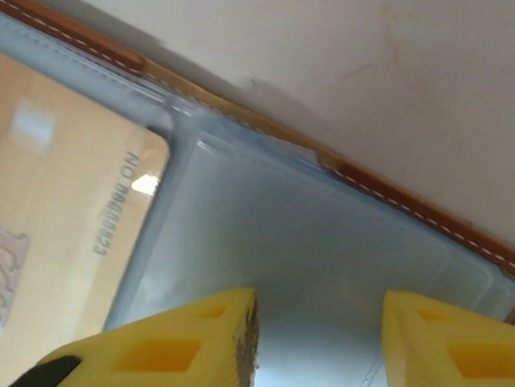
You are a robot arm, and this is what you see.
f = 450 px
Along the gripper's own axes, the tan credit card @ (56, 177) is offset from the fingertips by 0.06 m to the left, 0.02 m up and 0.02 m forward.
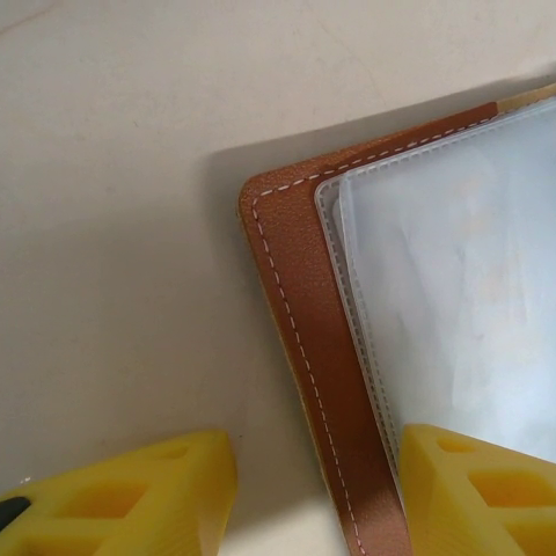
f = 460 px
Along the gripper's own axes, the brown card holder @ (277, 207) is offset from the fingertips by 0.01 m to the left, 0.05 m up and 0.01 m forward.
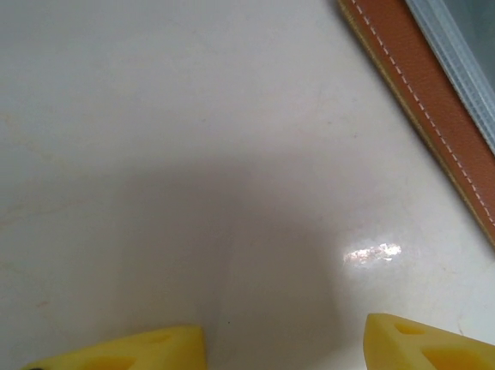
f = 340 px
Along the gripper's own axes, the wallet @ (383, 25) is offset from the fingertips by 0.03 m to the right, 0.08 m up and 0.02 m forward.
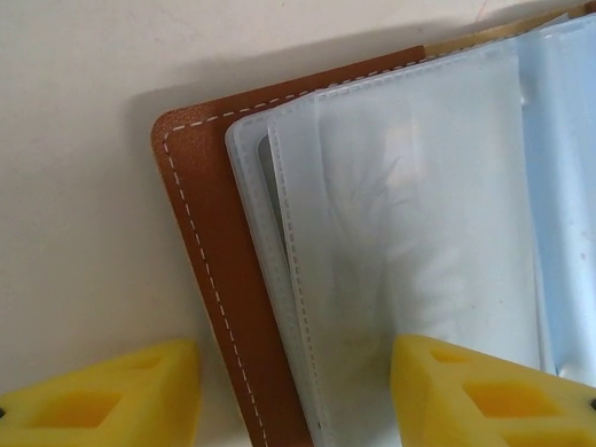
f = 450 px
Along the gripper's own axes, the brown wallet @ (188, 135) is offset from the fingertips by 0.02 m to the left, 0.05 m up and 0.01 m forward.
